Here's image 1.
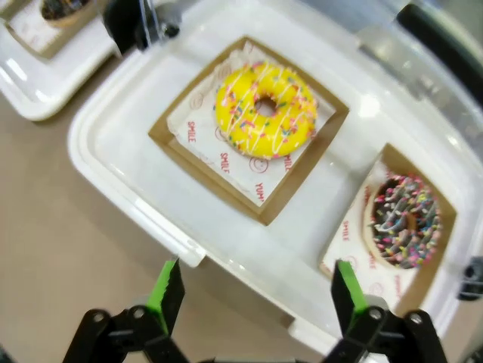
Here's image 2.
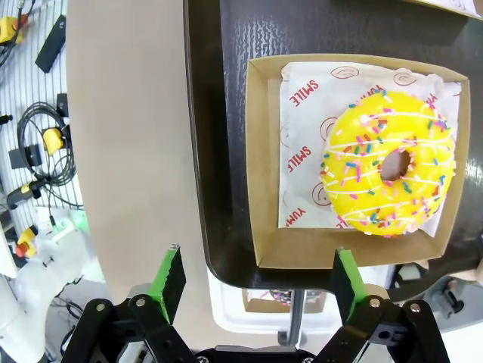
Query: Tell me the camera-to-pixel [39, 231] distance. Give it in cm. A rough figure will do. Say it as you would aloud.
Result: sixty-eight centimetres
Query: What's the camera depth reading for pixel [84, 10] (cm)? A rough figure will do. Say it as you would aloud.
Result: thirty-seven centimetres
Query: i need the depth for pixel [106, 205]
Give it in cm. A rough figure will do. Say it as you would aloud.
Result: forty-eight centimetres
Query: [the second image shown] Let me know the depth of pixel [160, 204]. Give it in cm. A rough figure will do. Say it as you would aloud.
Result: forty-six centimetres
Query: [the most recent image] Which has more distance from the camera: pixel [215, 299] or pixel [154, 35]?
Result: pixel [215, 299]
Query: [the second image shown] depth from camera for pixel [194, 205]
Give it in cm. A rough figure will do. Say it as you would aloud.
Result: forty-five centimetres
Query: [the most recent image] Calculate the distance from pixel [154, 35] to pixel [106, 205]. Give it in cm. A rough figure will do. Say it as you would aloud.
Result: thirty-two centimetres
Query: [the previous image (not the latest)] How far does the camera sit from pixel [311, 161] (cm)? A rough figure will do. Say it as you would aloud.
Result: twenty-four centimetres
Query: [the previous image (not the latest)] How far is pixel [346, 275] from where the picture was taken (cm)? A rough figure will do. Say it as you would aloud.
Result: eleven centimetres
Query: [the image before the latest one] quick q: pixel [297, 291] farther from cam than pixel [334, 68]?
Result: no
